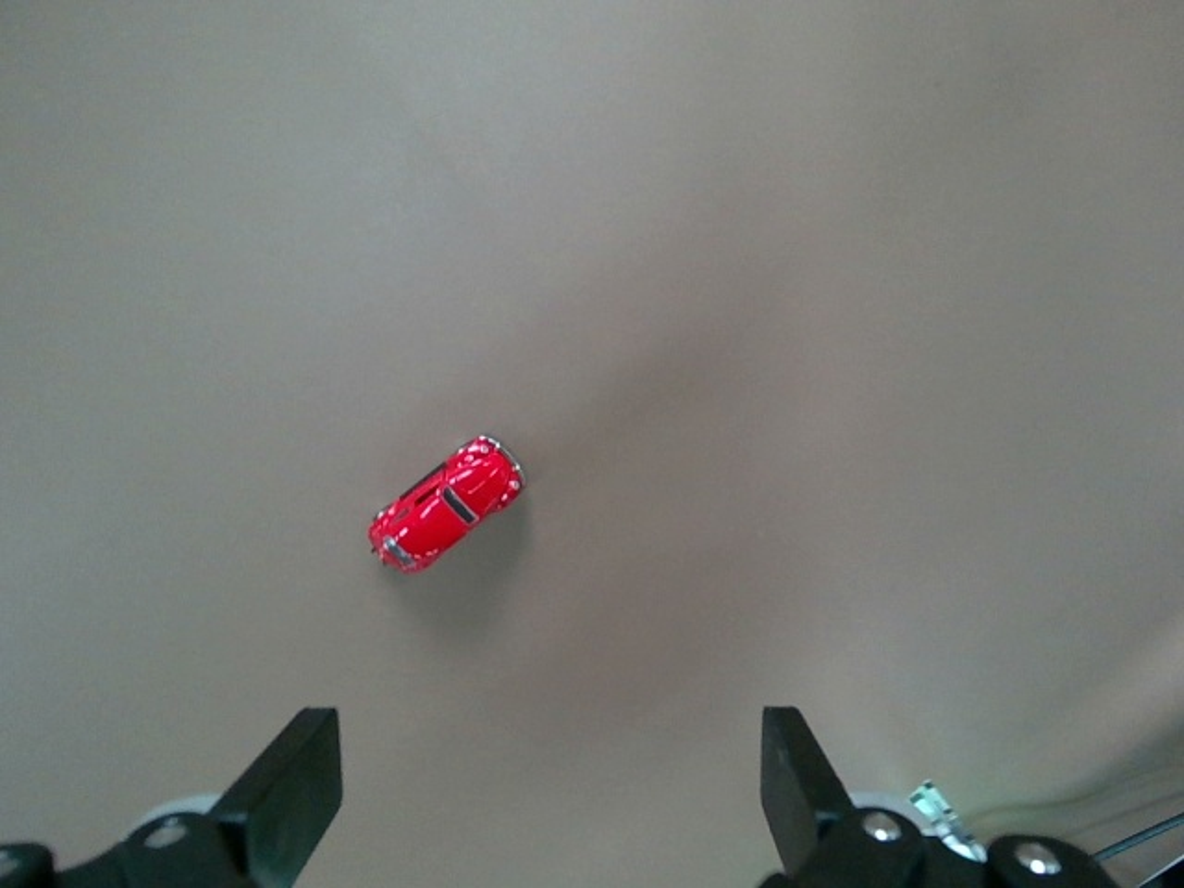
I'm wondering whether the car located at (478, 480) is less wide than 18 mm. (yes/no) no
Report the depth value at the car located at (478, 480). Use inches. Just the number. 16.4
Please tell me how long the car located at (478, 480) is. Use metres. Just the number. 0.098
